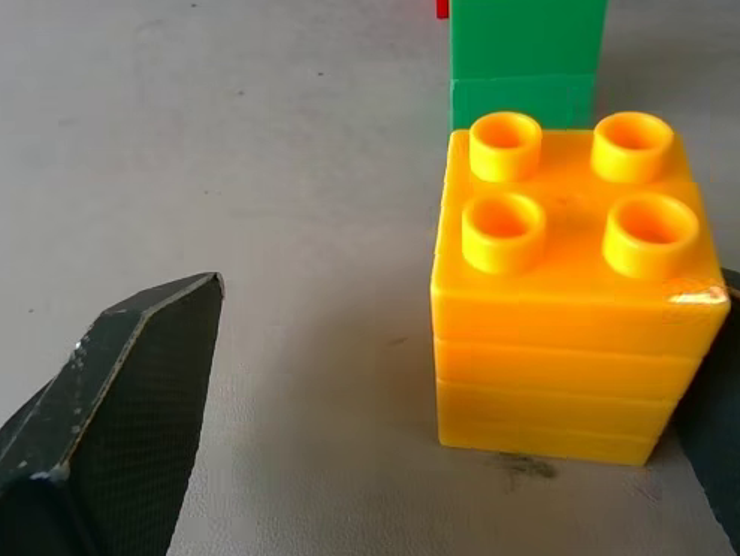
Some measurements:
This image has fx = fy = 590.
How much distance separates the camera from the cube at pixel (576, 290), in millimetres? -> 64 millimetres
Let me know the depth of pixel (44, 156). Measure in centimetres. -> 15.3 centimetres
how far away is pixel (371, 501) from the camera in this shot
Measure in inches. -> 3.4 inches
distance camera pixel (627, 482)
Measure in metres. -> 0.084 metres
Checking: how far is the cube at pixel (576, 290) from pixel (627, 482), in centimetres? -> 3.7 centimetres
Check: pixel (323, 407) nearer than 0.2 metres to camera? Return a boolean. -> true
